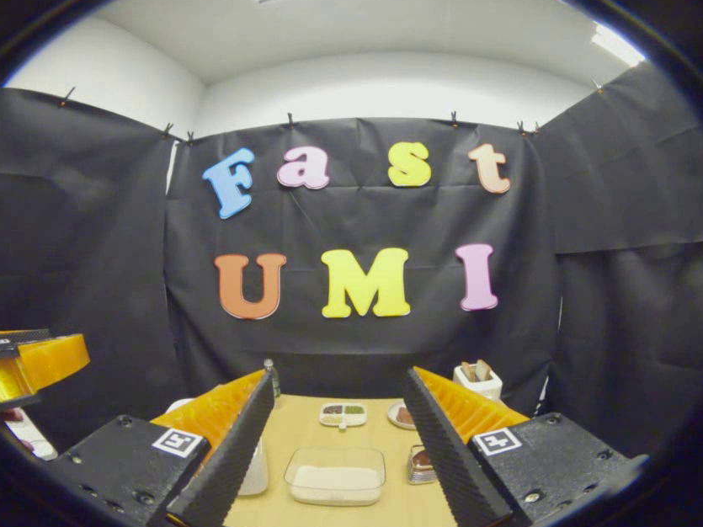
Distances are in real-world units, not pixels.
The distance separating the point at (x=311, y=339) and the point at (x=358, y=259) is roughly 0.419 m.
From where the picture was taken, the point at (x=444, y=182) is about 1.153 m away.
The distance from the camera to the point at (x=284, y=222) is 1.130 m.
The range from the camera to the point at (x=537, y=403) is 0.958 m.
